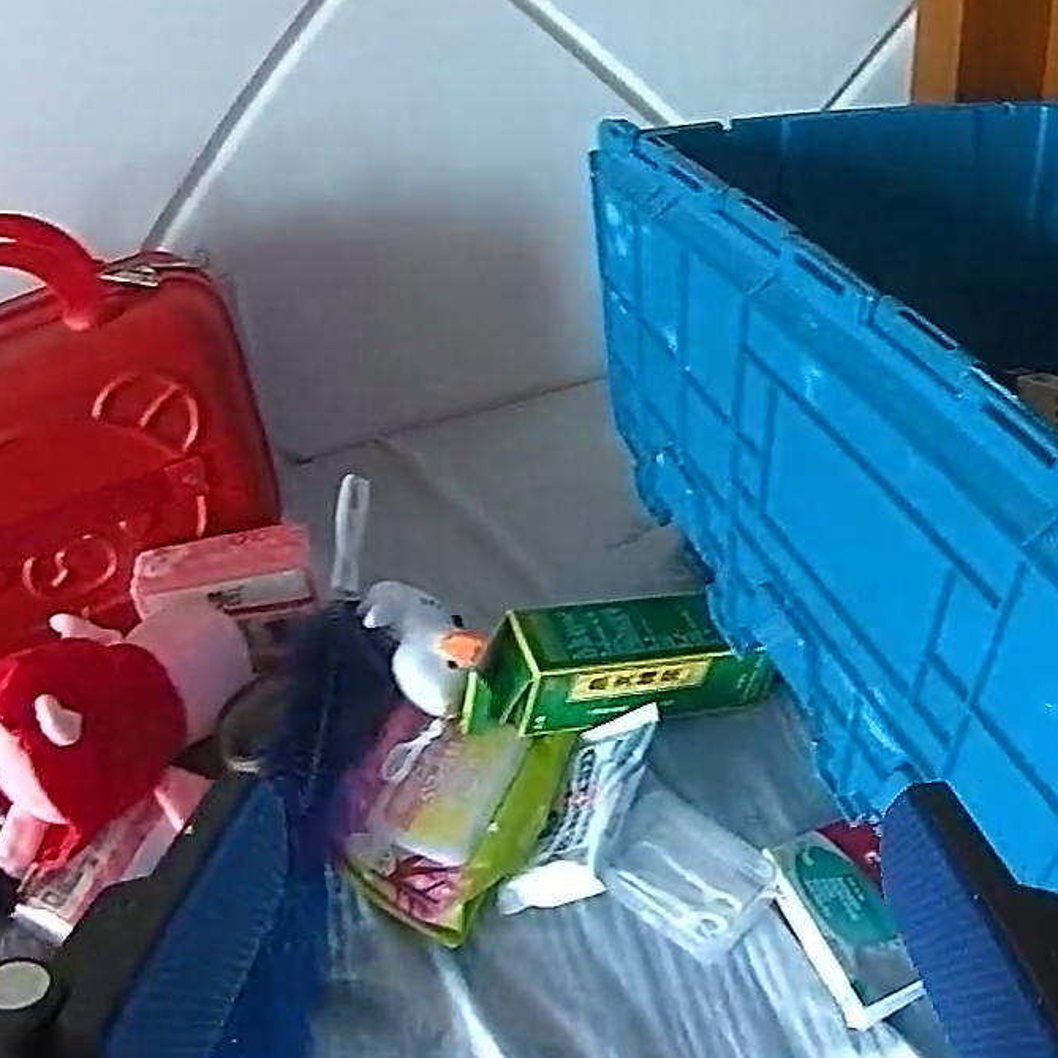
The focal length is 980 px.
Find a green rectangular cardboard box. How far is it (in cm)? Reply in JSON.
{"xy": [619, 668], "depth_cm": 51.1}
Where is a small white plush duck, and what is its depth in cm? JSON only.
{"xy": [421, 652], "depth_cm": 51.2}
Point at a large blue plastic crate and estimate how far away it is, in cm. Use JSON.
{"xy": [974, 604], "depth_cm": 29.6}
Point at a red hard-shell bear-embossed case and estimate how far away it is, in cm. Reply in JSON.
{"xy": [49, 462], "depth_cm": 52.0}
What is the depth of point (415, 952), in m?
0.458
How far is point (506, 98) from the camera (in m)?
0.689
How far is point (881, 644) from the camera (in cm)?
36.2
